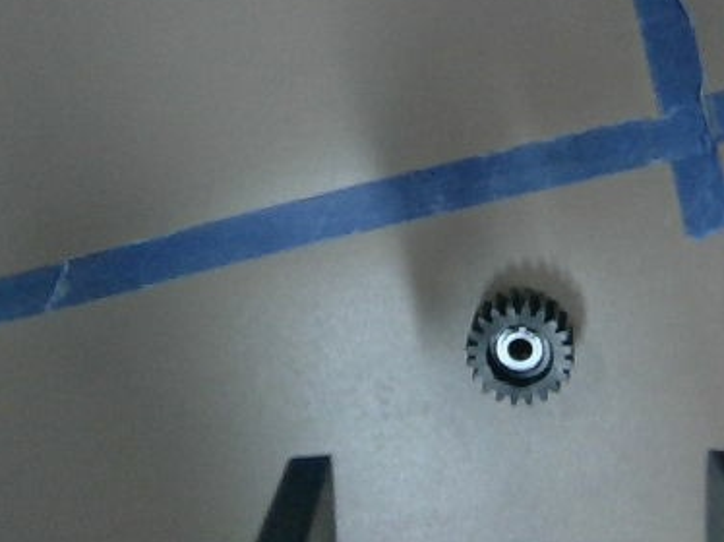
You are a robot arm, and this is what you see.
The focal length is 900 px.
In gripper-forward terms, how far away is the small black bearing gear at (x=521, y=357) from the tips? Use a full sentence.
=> Ignoring sideways offset, the small black bearing gear at (x=521, y=357) is ahead of the fingertips along the gripper's pointing direction by 3.0 centimetres.
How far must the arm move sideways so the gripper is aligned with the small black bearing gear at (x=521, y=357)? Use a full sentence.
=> Relative to the jaws, the side-to-side position of the small black bearing gear at (x=521, y=357) is 0.3 centimetres to the right.
